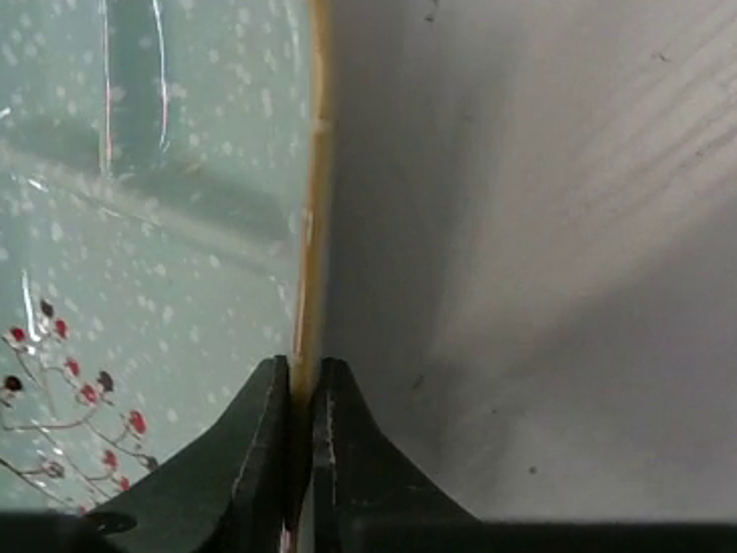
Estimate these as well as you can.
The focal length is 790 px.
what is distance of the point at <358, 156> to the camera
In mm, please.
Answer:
156
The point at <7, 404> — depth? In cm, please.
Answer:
21.5
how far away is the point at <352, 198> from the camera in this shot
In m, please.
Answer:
0.158
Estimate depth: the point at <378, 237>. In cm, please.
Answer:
15.6
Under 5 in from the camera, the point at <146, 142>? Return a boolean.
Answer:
false
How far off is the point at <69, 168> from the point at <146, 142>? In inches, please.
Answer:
1.0
